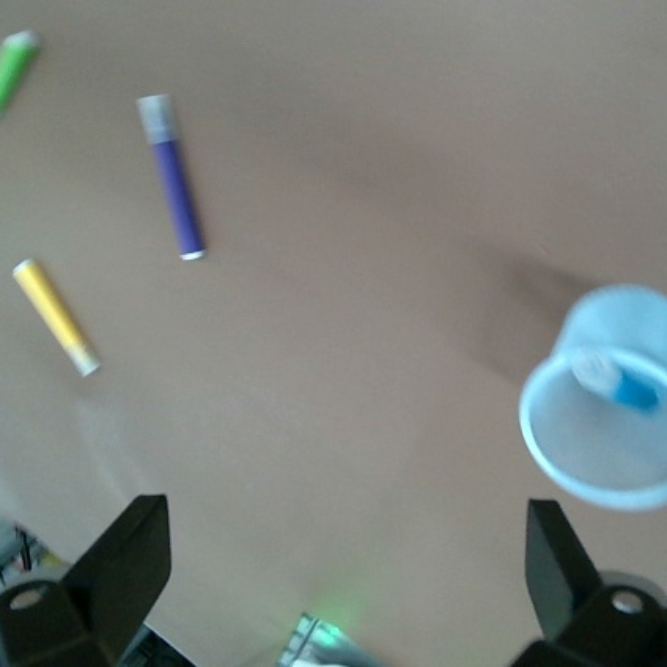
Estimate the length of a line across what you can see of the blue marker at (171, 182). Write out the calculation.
Real span ≈ 13.1 cm
Opposite edges: (152, 97), (190, 260)
Apparent span = sqrt((190 - 152)^2 + (260 - 97)^2) = 167 px
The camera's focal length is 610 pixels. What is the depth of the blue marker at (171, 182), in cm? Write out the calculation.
Distance from the camera = focal length * real span / apparent span = 610 * 13.1 / 167 = 47.9 cm
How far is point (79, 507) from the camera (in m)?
0.78
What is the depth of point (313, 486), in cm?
56.0
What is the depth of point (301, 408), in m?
0.53
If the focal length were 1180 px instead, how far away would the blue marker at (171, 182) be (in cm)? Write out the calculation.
Distance from the camera = focal length * real span / apparent span = 1180 * 13.1 / 167 = 92.6 cm
